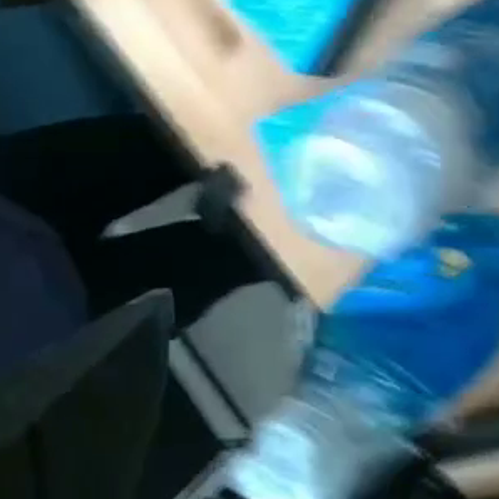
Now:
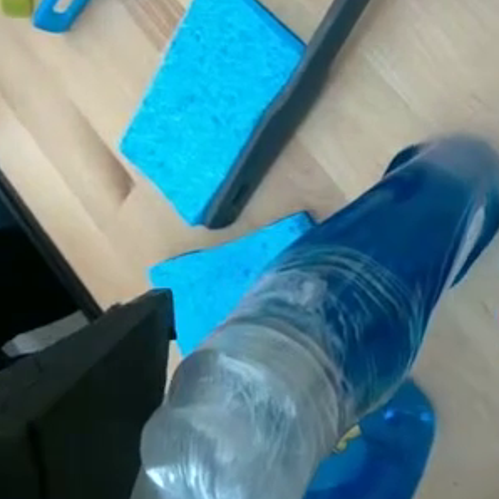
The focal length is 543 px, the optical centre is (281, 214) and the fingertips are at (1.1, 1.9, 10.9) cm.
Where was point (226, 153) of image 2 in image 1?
out of view
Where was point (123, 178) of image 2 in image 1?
[227, 33]
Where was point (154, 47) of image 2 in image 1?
out of view
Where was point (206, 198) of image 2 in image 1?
[316, 45]
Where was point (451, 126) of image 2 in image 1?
out of view
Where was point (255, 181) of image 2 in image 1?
[364, 24]
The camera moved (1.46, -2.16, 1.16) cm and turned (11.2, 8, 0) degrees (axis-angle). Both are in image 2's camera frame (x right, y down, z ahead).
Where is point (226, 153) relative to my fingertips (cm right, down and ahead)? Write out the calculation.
In image 1: out of view, so can't triangulate
Depth ≈ 23.9 cm
Right of the camera = (x - centre x) * depth / focal length = (226 - 281) * 23.9 / 543 = -2.4 cm
Down from the camera = (y - centre y) * depth / focal length = (153 - 214) * 23.9 / 543 = -2.7 cm
Offset = (right, down, depth) - fingertips = (-2.4, -2.7, 23.9) - (1.1, 1.9, 10.9) = (-3.5, -4.6, 13.0) cm
Between the fingers? no
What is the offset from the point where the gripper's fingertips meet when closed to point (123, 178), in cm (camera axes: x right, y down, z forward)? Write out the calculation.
In image 1: (227, 33)
Lens distortion: small
Without the rotation = (227, 33) rotated by (-11.2, -8, 0) degrees = (153, 142)
Shift in y = 142 - 178 = -36 px
Pixels from centre = 142 - 214 = -72 px
Depth = (focal length * move down - pixels from centre * move ahead) / shift = (543 * (-2.16) - (-72) * 1.16) / (-36) = (-1172.88 - (-83.52)) / (-36) = -1089.36 / (-36) = 30.3 cm
Right of the camera = (x - centre x) * depth / focal length = (123 - 281) * 30.3 / 543 = -8.8 cm
Down from the camera = (y - centre y) * depth / focal length = (178 - 214) * 30.3 / 543 = -2.0 cm
Offset = (right, down, depth) - fingertips = (-8.8, -2.0, 30.3) - (1.1, 1.9, 10.9) = (-9.9, -3.9, 19.4) cm
Between the fingers? no
